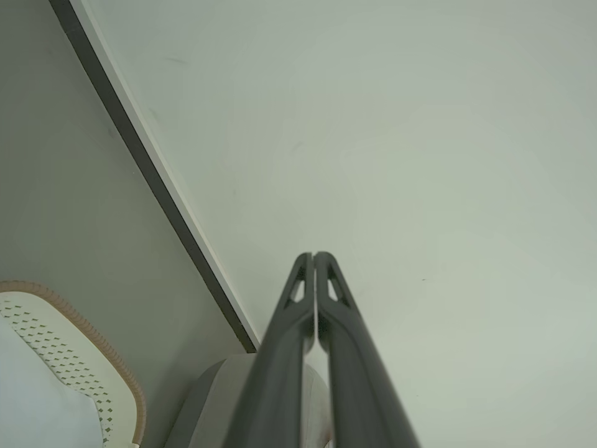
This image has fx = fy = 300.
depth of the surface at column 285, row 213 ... 0.72 metres
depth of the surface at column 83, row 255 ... 0.54 metres
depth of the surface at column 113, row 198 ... 0.63 metres
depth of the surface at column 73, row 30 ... 0.58 metres
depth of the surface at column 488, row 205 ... 0.64 metres
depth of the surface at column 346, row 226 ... 0.72 metres
